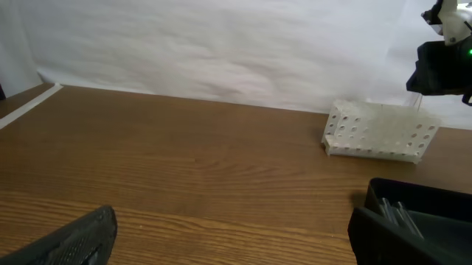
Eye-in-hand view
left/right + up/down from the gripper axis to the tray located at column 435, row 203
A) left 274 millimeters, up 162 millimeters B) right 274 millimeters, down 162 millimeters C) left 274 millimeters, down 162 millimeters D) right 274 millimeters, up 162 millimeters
B
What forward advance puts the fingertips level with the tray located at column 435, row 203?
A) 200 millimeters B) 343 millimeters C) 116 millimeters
A
